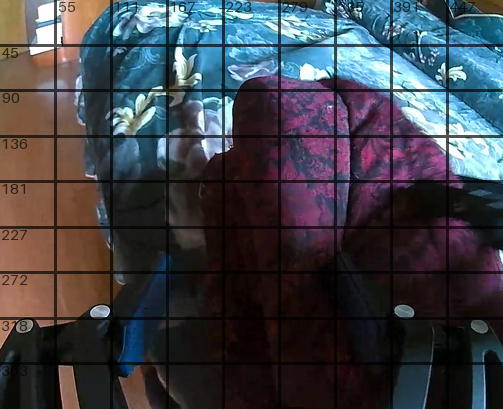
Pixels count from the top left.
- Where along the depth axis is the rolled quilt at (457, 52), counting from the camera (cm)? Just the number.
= 75.5
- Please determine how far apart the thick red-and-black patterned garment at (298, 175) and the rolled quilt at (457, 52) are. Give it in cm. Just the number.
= 116.1
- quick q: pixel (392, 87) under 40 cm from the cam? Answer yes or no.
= No.
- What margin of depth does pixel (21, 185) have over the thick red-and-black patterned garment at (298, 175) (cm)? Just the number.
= 68.4
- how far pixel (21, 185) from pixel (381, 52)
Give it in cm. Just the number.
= 150.4
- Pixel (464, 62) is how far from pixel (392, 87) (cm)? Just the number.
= 49.8
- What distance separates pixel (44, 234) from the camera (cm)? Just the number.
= 72.1
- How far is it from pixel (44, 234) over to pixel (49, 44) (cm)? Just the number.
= 149.5
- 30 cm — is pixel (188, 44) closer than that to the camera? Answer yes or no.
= No.
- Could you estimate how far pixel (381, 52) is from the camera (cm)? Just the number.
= 89.5
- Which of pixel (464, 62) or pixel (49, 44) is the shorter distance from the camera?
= pixel (464, 62)
